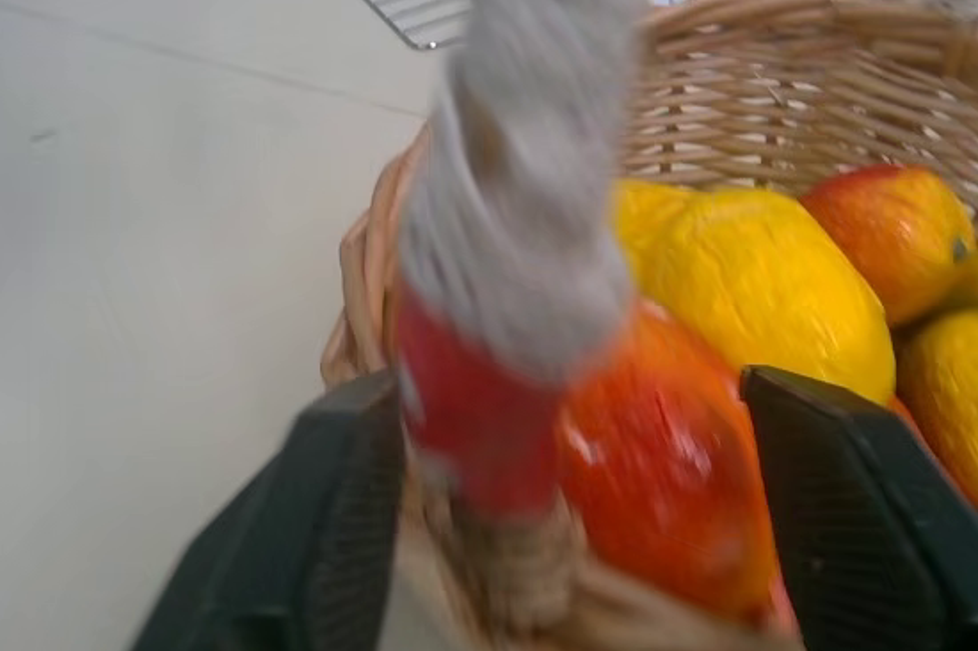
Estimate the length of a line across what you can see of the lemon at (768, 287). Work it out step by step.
Real size: about 6.4 cm
Opposite edges: (676, 212), (893, 388)
Size in pixels = sqrt((893 - 676)^2 + (388 - 212)^2) = 279 px
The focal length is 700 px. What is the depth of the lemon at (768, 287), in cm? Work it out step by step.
Distance from the camera = focal length * real size / size in pixels = 700 * 6.4 / 279 = 16.1 cm
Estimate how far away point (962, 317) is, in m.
0.186
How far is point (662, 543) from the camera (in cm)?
10.3
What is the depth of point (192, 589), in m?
0.061
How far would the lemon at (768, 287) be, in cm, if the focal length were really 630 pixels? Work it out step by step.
Distance from the camera = focal length * real size / size in pixels = 630 * 6.4 / 279 = 14.5 cm
